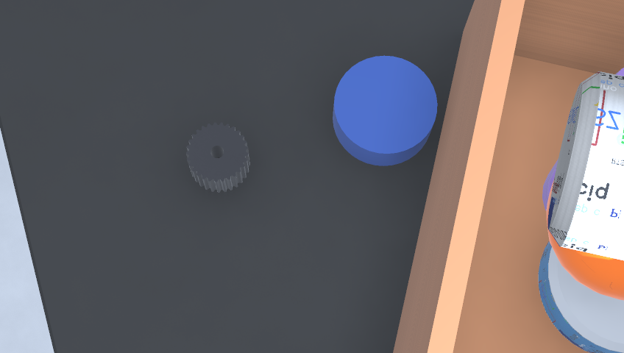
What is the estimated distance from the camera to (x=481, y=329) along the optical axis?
0.64 m

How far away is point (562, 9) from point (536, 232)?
0.13 m

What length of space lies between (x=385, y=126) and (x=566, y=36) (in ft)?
0.37

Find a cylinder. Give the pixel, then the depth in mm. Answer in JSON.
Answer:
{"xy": [384, 110], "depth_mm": 650}

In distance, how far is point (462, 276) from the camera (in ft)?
1.41

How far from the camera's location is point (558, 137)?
67.0 centimetres

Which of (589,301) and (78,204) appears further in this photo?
(78,204)

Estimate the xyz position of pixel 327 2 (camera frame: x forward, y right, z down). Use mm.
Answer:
(694, 9, -105)

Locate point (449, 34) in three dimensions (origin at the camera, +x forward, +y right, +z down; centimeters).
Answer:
(69.0, 8.3, -8.5)

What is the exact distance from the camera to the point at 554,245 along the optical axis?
21.50 inches

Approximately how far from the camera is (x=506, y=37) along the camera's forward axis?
0.45 m

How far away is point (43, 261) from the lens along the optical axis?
2.133 feet

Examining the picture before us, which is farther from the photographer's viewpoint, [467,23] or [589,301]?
[467,23]

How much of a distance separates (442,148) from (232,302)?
0.479 feet

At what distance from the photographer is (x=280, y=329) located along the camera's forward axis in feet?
2.11

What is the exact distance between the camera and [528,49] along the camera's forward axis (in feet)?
2.20

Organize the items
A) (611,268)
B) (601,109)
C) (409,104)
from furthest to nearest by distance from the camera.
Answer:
(409,104), (611,268), (601,109)

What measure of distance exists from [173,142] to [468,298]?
19.2 cm
